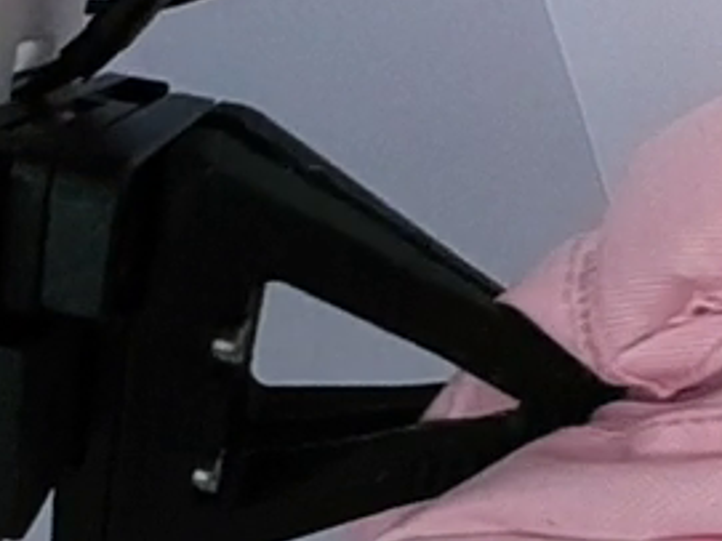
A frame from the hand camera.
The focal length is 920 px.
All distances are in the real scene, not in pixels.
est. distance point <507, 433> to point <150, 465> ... 5.4 centimeters
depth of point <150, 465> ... 12.5 centimeters
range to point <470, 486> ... 13.5 centimeters
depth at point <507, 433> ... 14.0 centimeters
